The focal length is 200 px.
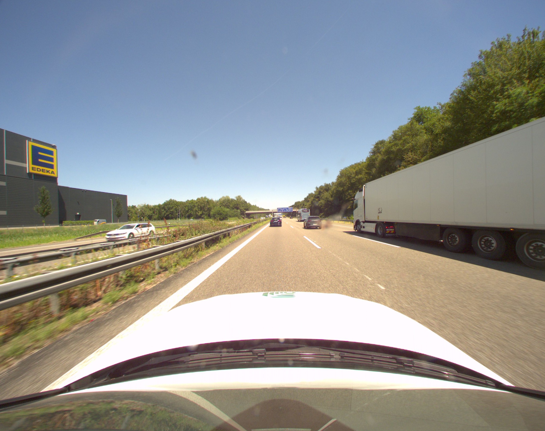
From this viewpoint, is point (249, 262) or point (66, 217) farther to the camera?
point (66, 217)

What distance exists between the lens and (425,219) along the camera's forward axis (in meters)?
9.51

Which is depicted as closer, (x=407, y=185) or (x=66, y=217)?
(x=407, y=185)

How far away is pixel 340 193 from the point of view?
58.6 meters

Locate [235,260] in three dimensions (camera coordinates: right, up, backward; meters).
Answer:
(-1.44, -1.60, -7.11)

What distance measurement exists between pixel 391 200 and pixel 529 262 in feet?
23.0

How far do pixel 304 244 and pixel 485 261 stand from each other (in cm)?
681

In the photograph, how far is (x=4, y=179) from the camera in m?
57.4

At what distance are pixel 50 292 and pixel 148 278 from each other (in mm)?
2244

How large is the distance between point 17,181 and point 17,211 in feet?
28.7

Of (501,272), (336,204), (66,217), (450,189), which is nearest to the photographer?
(501,272)

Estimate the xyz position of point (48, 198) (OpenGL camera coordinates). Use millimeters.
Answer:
(-57707, 3790, -51531)

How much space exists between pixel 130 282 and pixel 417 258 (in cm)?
849

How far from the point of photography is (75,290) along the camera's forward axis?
11.2 ft

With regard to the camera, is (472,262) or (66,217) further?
(66,217)

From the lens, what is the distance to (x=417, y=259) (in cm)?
691

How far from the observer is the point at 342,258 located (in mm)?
7331

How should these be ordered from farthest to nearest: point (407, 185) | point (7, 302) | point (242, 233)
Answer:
point (242, 233)
point (407, 185)
point (7, 302)

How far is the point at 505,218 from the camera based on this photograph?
244 inches

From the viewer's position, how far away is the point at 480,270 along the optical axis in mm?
5376

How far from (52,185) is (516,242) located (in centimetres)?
10544

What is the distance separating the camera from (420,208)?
9.81m

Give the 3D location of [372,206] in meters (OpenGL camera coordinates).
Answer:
(6.97, 0.53, -14.76)
